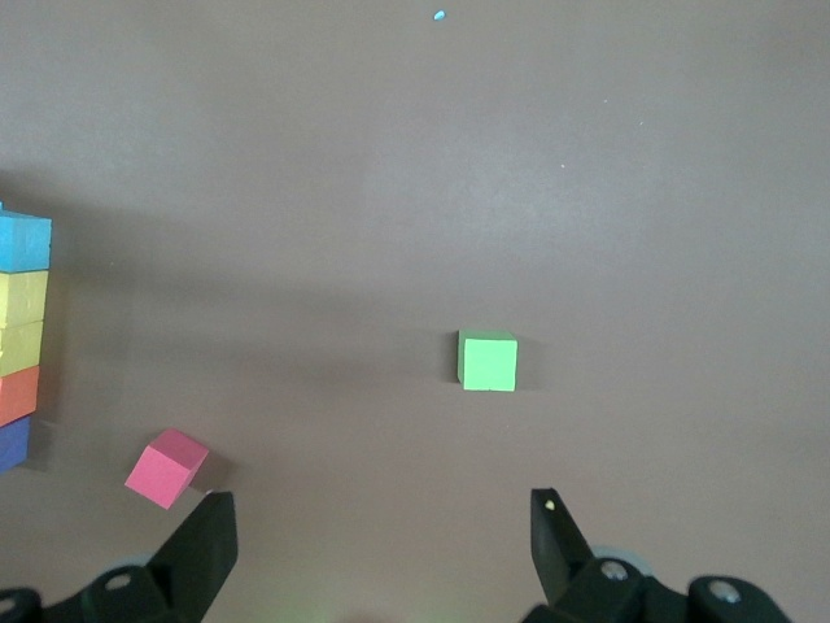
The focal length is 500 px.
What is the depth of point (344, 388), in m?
0.64
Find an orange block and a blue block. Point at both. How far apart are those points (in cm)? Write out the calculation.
Orange block: at (18, 388), depth ≈ 60.8 cm
Blue block: at (23, 234), depth ≈ 56.7 cm
Gap in the image plane ≈ 18.6 cm
Depth gap = 60.8 - 56.7 = 4.1 cm
Distance = sqrt(gap in the image plane^2 + depth gap^2) = sqrt(18.6^2 + 4.1^2) = 19.0 cm
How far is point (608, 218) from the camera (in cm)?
60.1
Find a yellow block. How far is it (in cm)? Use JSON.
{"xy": [21, 288], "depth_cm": 57.6}
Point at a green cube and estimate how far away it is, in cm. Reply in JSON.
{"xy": [488, 353], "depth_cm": 56.7}
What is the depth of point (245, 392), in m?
0.64
